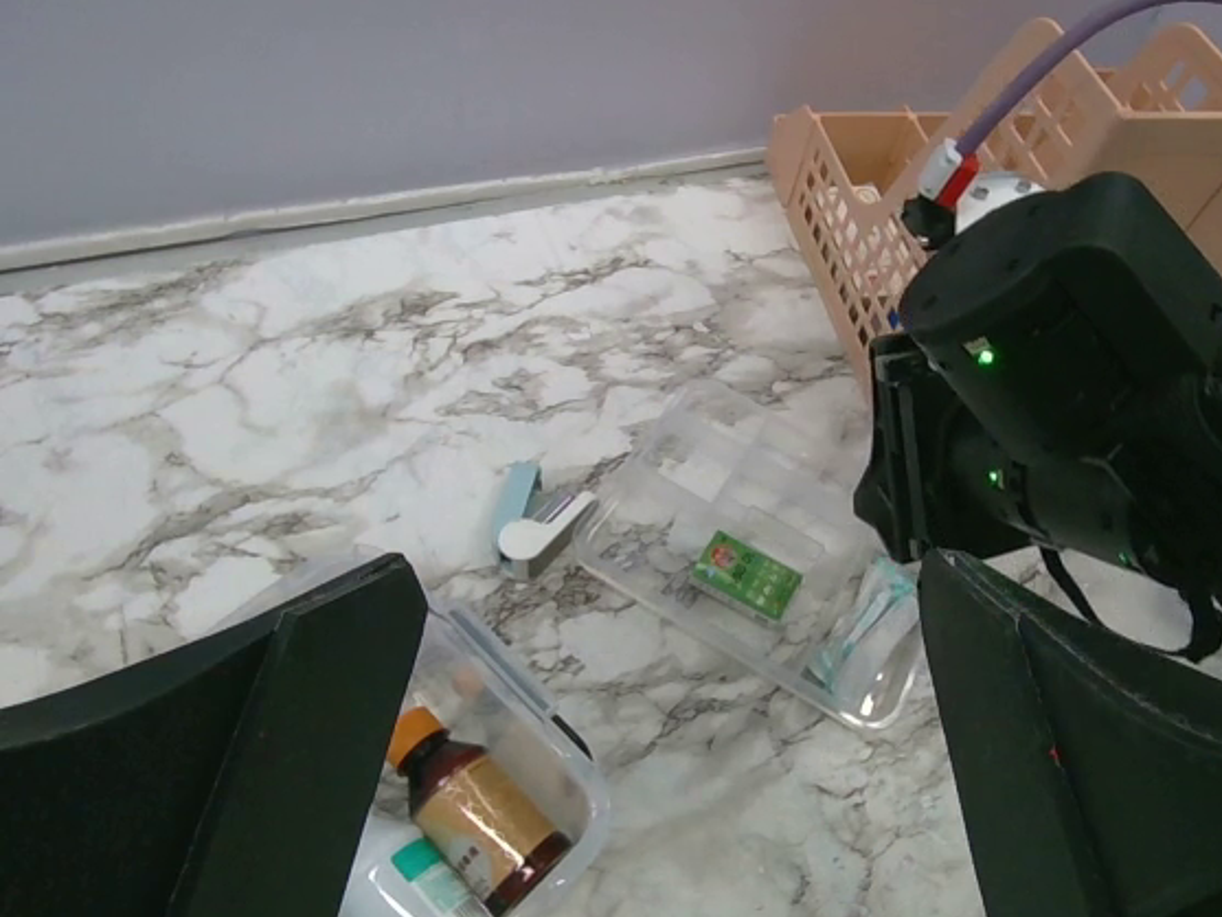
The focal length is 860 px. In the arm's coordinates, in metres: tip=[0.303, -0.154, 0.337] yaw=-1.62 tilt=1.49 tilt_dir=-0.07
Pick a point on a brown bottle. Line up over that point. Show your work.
Brown bottle: at (470, 808)
Going straight down, the gripper lands at: (583, 865)
Error right in the image: about -0.051 m
Error up in the image: about 0.023 m
Image right, in the arm's axes = (cos(yaw), sin(yaw)) = (cos(-1.62), sin(-1.62)) = (-0.049, -0.999)
Image up, in the arm's axes = (-sin(yaw), cos(yaw)) = (0.999, -0.049)
Move = error right * image right + error up * image up = -0.051 * (-0.049, -0.999) + 0.023 * (0.999, -0.049) = (0.025, 0.050) m
Target = tip + move = (0.303, -0.154) + (0.025, 0.050) = (0.328, -0.104) m
Distance to move = sqrt(0.025^2 + 0.050^2) = 0.056 m
Lined up to begin with (within 0.02 m)? 0.056 >= 0.02, so no
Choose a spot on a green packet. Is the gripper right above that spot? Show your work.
Green packet: at (742, 578)
Going straight down, the gripper lands at: (583, 865)
Error right in the image: about 0.079 m
Error up in the image: about 0.156 m
Image right, in the arm's axes = (cos(yaw), sin(yaw)) = (cos(-1.62), sin(-1.62)) = (-0.049, -0.999)
Image up, in the arm's axes = (-sin(yaw), cos(yaw)) = (0.999, -0.049)
Move = error right * image right + error up * image up = 0.079 * (-0.049, -0.999) + 0.156 * (0.999, -0.049) = (0.152, -0.087) m
Target = tip + move = (0.303, -0.154) + (0.152, -0.087) = (0.455, -0.241) m
Distance to move = sqrt(0.152^2 + (-0.087)^2) = 0.175 m
Lined up (within 0.02 m)? 0.175 >= 0.02, so no
